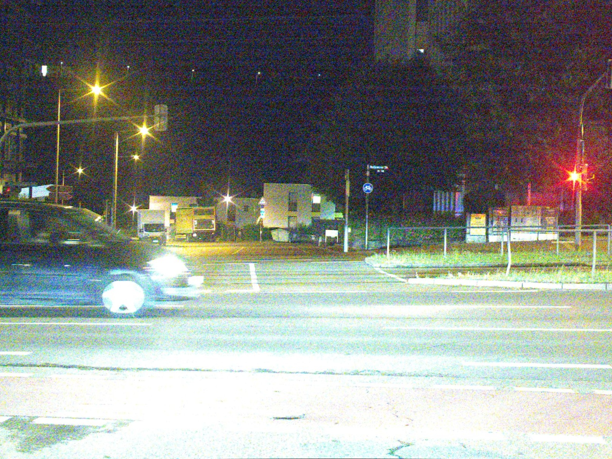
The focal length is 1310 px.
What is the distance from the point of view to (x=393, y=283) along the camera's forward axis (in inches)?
1038

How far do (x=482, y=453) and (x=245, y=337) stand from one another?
7.46 m

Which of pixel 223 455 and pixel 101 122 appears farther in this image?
pixel 101 122

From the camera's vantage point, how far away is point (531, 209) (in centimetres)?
5257

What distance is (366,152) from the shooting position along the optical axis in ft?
194

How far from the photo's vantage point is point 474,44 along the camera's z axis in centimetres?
6307

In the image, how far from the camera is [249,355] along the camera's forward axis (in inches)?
559

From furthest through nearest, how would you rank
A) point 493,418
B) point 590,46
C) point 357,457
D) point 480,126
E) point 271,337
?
point 590,46 → point 480,126 → point 271,337 → point 493,418 → point 357,457

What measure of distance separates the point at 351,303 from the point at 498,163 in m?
32.7

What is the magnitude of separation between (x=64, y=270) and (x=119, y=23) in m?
10.8

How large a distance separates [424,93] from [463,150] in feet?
20.8

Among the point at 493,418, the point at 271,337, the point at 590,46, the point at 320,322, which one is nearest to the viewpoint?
the point at 493,418

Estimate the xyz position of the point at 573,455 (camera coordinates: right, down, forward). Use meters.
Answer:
(1.76, 1.48, 8.60)

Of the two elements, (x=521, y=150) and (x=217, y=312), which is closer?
(x=217, y=312)

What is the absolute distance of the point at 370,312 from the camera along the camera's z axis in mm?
19361

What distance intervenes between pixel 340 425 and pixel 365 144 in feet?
162

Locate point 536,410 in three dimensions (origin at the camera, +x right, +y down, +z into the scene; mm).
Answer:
(1856, 1453, 10556)

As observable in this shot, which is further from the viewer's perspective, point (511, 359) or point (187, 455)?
point (511, 359)

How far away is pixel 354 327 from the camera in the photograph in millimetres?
17319

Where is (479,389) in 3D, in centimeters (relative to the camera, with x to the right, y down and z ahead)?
(156, 143, 1178)

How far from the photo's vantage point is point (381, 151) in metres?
58.0

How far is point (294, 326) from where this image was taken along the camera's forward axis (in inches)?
680

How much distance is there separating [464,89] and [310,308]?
40584mm
